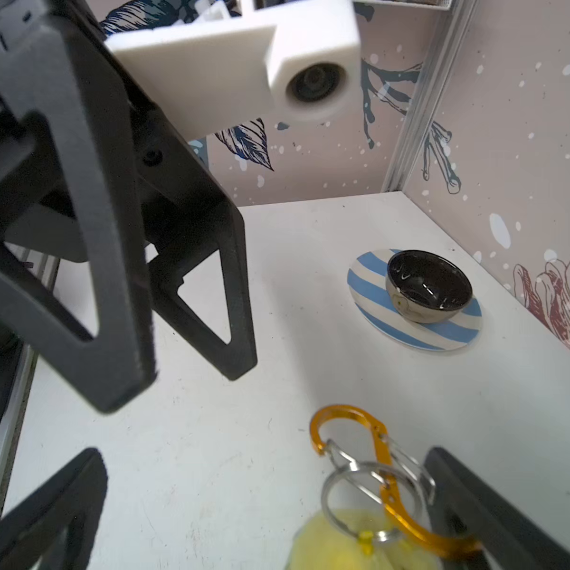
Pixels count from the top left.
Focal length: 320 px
Prompt: How far above or below the gripper's pointing line is the orange S-shaped metal clip in the wrist camera image?
Response: 0.6cm down in the tool frame.

Prompt: Checking alignment with the blue-striped plate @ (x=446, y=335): does the arm go left or right?
Response: It's right for the blue-striped plate.

Prompt: In this picture, the orange S-shaped metal clip is left of the gripper or right?
Response: I'm going with right.

